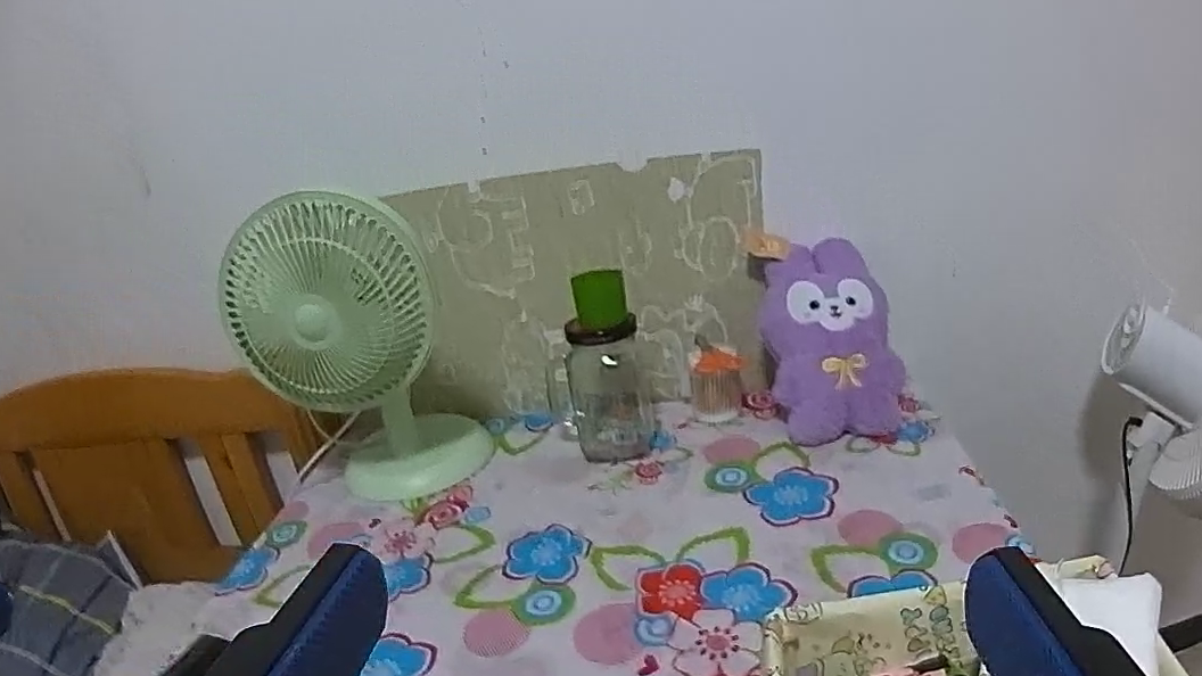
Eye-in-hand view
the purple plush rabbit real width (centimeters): 12.0
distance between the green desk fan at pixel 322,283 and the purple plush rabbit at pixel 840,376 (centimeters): 48.9
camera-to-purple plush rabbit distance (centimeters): 67.7
